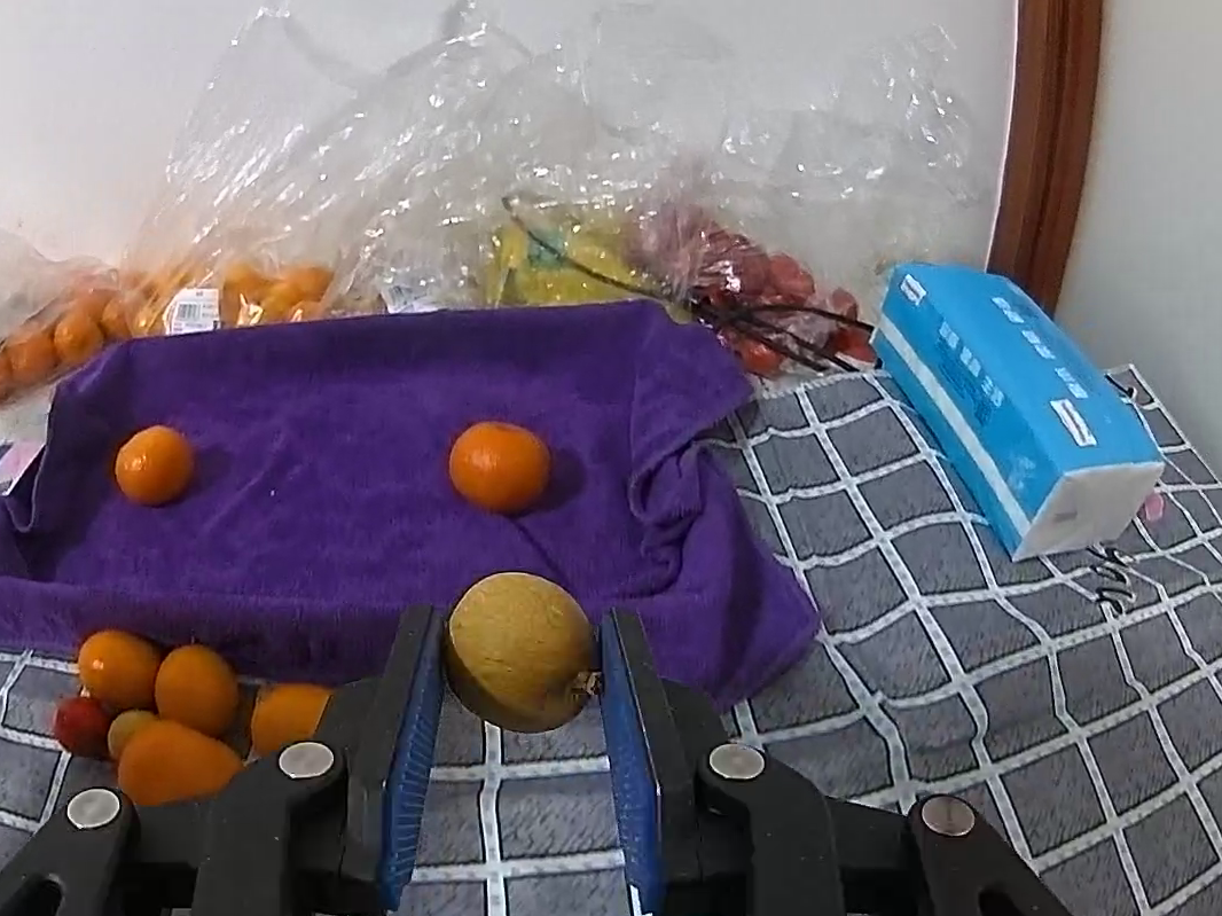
Edge to edge, how wide is the orange at <498, 461>? Use a full sentence.

The orange at <498, 461> is approximately 4.2 centimetres in width.

Checking: how far is the yellowish round fruit at <517, 637> from the orange at <498, 461>? Use a full sentence.

The vector from the yellowish round fruit at <517, 637> to the orange at <498, 461> has a length of 18.1 centimetres.

which is nearer, the yellowish round fruit at <517, 637> or the towel at <320, 518>
Use a full sentence.

Out of the yellowish round fruit at <517, 637> and the towel at <320, 518>, closest to the camera is the yellowish round fruit.

